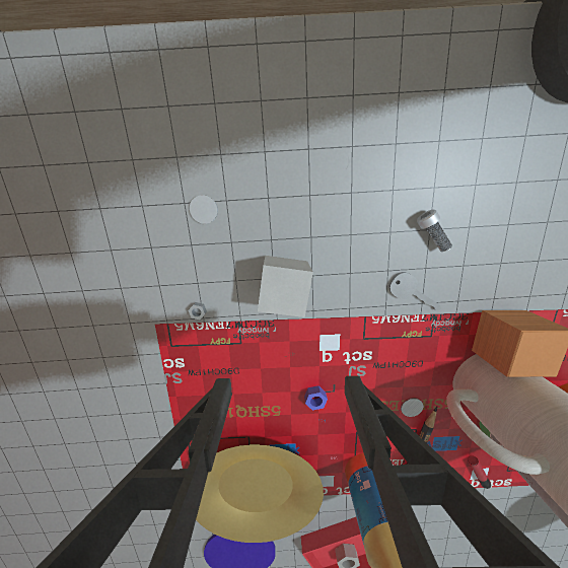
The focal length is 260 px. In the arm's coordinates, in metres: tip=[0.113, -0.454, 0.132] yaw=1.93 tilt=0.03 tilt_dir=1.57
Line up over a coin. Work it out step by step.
Coin: at (203, 209)
Spot straight below the gripper: (283, 308)
Offset right in the image ≈ -0.060 m
Offset up in the image ≈ 0.073 m
Image right, in the arm's axes = (cos(yaw), sin(yaw)) = (cos(1.93), sin(1.93)) = (-0.352, 0.936)
Image up, in the arm's axes = (-sin(yaw), cos(yaw)) = (-0.936, -0.352)
Move = offset right × image right + offset up × image up = -0.060 × (-0.352, 0.936) + 0.073 × (-0.936, -0.352) = (-0.047, -0.082) m
Goal = tip + move = (0.113, -0.454) + (-0.047, -0.082) = (0.066, -0.536) m
Distance to move = √((-0.047)² + (-0.082)²) = 0.095 m
Already lined up (within 0.02 m)? 0.095 ≥ 0.02, so no
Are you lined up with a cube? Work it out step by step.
Cube: at (285, 286)
Spot straight below the gripper: (283, 308)
Offset right in the image ≈ 0.002 m
Offset up in the image ≈ 0.017 m
Image right, in the arm's axes = (cos(yaw), sin(yaw)) = (cos(1.93), sin(1.93)) = (-0.352, 0.936)
Image up, in the arm's axes = (-sin(yaw), cos(yaw)) = (-0.936, -0.352)
Move = offset right × image right + offset up × image up = 0.002 × (-0.352, 0.936) + 0.017 × (-0.936, -0.352) = (-0.017, -0.004) m
Goal = tip + move = (0.113, -0.454) + (-0.017, -0.004) = (0.096, -0.458) m
Distance to move = √((-0.017)² + (-0.004)²) = 0.017 m
Lined up (within 0.02 m)? 0.017 < 0.02, so yes
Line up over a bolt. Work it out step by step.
Bolt: at (434, 229)
Spot straight below the gripper: (283, 308)
Offset right in the image ≈ 0.124 m
Offset up in the image ≈ 0.053 m
Image right, in the arm's axes = (cos(yaw), sin(yaw)) = (cos(1.93), sin(1.93)) = (-0.352, 0.936)
Image up, in the arm's axes = (-sin(yaw), cos(yaw)) = (-0.936, -0.352)
Move = offset right × image right + offset up × image up = 0.124 × (-0.352, 0.936) + 0.053 × (-0.936, -0.352) = (-0.093, 0.097) m
Goal = tip + move = (0.113, -0.454) + (-0.093, 0.097) = (0.020, -0.357) m
Distance to move = √((-0.093)² + 0.097²) = 0.134 m
Already lined up (within 0.02 m)? 0.134 ≥ 0.02, so no
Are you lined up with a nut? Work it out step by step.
Nut: at (195, 313)
Spot straight below the gripper: (283, 308)
Offset right in the image ≈ -0.078 m
Offset up in the image ≈ -0.017 m
Image right, in the arm's axes = (cos(yaw), sin(yaw)) = (cos(1.93), sin(1.93)) = (-0.352, 0.936)
Image up, in the arm's axes = (-sin(yaw), cos(yaw)) = (-0.936, -0.352)
Move = offset right × image right + offset up × image up = -0.078 × (-0.352, 0.936) + (-0.017) × (-0.936, -0.352) = (0.043, -0.067) m
Goal = tip + move = (0.113, -0.454) + (0.043, -0.067) = (0.156, -0.521) m
Distance to move = √(0.043² + (-0.067)²) = 0.080 m
Lined up (within 0.02 m)? 0.080 ≥ 0.02, so no
